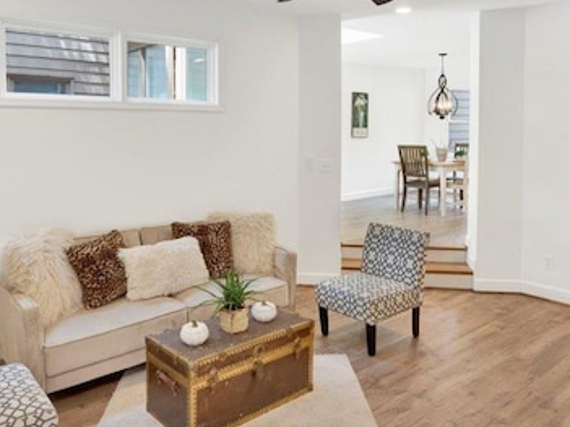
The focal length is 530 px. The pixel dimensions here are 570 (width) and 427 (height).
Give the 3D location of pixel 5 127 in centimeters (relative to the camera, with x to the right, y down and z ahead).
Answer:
(-197, -60, 359)

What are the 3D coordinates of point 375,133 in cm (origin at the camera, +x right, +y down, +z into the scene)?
(172, -154, 1019)

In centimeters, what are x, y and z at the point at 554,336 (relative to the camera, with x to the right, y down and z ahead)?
(210, 95, 440)

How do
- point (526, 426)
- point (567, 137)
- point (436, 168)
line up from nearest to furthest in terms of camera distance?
point (526, 426)
point (567, 137)
point (436, 168)

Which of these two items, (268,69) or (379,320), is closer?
(379,320)

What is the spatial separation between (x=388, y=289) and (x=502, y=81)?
258 cm

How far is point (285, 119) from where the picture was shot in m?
5.30

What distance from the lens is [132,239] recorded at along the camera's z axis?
4.11 metres

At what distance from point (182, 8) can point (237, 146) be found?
1332mm

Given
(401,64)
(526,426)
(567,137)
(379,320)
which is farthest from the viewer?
(401,64)

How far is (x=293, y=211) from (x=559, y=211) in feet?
8.20

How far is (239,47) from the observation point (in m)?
4.87

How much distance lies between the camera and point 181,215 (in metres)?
4.63

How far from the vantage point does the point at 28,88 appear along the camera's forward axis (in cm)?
381

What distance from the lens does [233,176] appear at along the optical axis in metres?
4.96

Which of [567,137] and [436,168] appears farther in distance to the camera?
[436,168]

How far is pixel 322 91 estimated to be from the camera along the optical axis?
5.37 meters

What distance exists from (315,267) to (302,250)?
0.72 ft

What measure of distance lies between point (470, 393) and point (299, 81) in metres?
3.25

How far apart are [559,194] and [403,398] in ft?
9.40

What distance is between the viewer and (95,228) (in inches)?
161

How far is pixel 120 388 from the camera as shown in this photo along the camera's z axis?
3.37m

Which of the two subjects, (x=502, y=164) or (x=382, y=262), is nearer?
(x=382, y=262)
